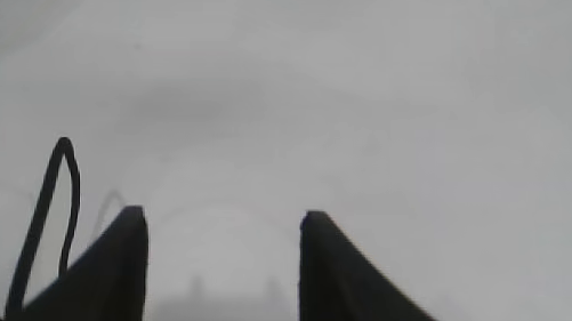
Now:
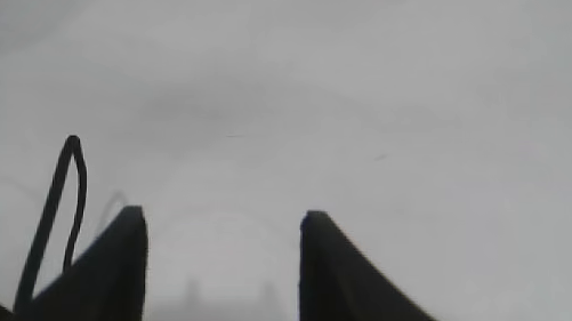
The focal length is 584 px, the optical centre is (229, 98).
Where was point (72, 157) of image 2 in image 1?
[63, 158]
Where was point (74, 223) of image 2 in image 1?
[69, 225]
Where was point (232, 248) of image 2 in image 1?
[230, 243]
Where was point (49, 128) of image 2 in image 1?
[39, 132]
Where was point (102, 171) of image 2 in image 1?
[94, 173]
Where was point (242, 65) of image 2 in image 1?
[232, 58]
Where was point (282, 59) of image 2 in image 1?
[272, 51]
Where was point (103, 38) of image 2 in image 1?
[89, 38]
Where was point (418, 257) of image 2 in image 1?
[419, 242]
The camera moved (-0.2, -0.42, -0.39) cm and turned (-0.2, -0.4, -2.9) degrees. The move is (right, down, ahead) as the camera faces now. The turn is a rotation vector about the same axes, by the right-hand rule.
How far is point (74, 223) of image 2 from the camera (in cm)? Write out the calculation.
Match in image 1: (69, 225)
Lens distortion: small
With the camera's turn undone = (69, 225) rotated by (0.2, 0.4, 2.9) degrees = (67, 214)
Disparity in y = 214 - 223 = -9 px, too small to triangulate
Estimated depth ≈ 26.5 cm
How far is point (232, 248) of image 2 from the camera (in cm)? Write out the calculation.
Match in image 1: (230, 243)
Lens distortion: small
With the camera's turn undone = (230, 243) rotated by (0.2, 0.4, 2.9) degrees = (227, 241)
Disparity in y = 241 - 248 = -7 px, too small to triangulate
Estimated depth ≈ 26.2 cm
